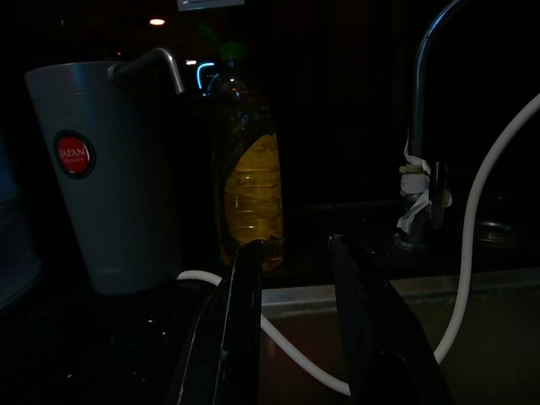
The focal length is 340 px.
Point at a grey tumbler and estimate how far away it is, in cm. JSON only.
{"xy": [102, 139], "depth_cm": 34.0}
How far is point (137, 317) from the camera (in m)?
0.35
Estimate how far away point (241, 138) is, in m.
0.41
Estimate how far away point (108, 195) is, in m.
0.35
